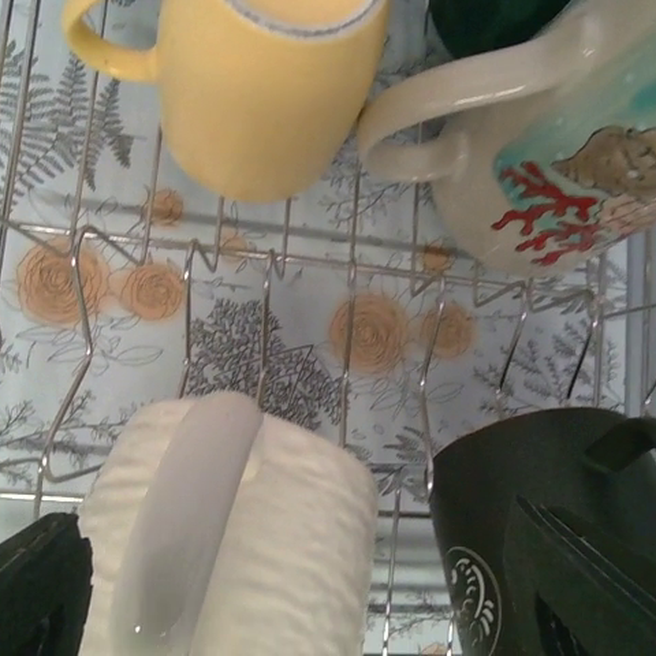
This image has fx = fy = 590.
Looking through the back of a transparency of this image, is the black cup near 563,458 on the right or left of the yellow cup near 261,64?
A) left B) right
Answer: A)
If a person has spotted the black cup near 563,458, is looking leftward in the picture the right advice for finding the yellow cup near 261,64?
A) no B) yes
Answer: B)
